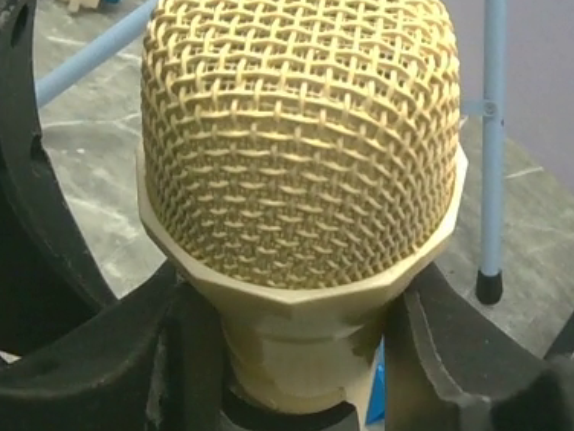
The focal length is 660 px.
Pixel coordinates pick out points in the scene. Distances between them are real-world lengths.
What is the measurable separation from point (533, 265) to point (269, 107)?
20.23 inches

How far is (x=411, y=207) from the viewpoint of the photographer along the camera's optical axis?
88mm

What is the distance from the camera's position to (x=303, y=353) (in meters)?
0.110

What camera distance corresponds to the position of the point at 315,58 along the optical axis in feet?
0.258

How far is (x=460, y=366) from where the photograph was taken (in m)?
0.075

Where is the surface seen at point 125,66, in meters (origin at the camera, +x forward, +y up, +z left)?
(0.481, 0.108, 0.116)

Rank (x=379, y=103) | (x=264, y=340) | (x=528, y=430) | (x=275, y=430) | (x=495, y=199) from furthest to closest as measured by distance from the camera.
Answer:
(x=495, y=199)
(x=275, y=430)
(x=264, y=340)
(x=379, y=103)
(x=528, y=430)

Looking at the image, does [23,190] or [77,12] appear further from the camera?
[77,12]

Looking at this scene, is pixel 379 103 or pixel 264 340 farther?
pixel 264 340

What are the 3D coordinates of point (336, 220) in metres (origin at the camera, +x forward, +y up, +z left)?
(0.086, -0.001, -0.007)

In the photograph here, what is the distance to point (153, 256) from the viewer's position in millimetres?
399

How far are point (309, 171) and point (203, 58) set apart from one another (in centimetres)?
1.9

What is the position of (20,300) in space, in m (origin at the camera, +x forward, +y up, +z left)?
(0.141, -0.017, 0.054)

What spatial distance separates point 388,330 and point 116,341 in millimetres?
46

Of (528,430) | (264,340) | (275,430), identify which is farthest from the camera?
(275,430)

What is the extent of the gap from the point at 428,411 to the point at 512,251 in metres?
0.506

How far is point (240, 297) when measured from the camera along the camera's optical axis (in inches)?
3.72

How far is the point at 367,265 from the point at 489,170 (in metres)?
0.371

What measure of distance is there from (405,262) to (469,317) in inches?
0.47

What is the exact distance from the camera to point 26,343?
0.492ft

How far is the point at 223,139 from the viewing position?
3.18 inches

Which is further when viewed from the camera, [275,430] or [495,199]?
[495,199]

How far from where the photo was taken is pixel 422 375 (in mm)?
75
